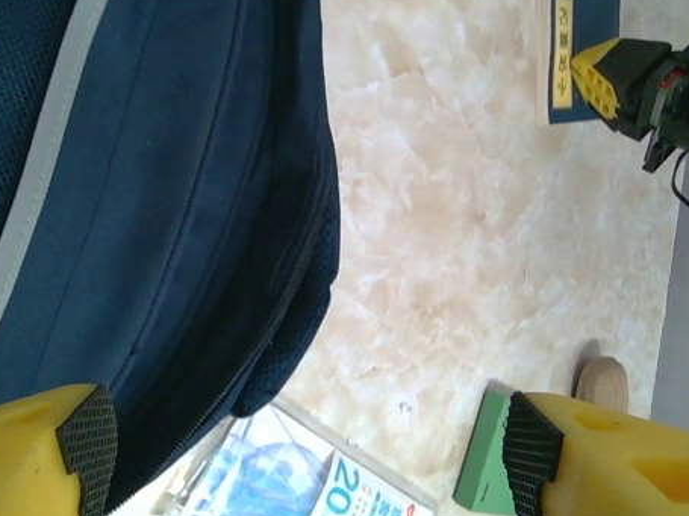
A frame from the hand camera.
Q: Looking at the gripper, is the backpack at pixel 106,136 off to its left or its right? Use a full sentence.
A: To grasp the backpack at pixel 106,136, the jaws have to slide left.
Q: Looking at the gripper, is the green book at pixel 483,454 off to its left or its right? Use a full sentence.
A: To grasp the green book at pixel 483,454, the jaws have to slide right.
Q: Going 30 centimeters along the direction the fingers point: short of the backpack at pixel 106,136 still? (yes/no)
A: no
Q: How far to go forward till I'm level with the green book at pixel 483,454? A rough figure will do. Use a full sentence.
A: The forward distance from the fingertips along the approach axis to the green book at pixel 483,454 is 26 centimeters.
